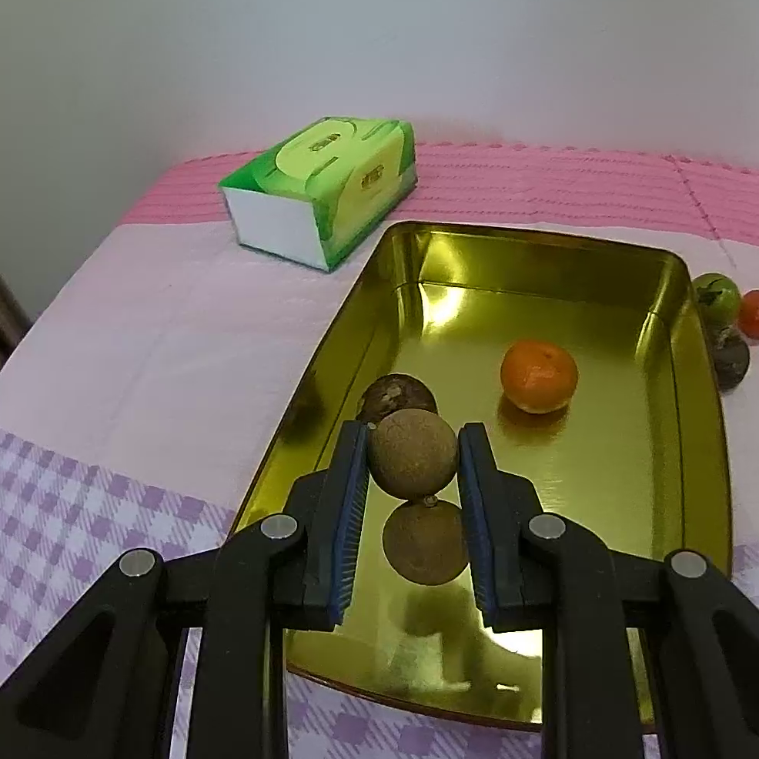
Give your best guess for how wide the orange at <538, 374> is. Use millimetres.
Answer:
38 mm.
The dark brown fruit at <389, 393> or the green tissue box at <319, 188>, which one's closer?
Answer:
The dark brown fruit.
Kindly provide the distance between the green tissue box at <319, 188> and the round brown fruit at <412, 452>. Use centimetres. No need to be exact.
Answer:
23 cm.
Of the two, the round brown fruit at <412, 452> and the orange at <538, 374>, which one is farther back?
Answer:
The orange.
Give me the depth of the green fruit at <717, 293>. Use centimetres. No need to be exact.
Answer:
24 cm.
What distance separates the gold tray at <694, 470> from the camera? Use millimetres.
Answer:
177 mm.
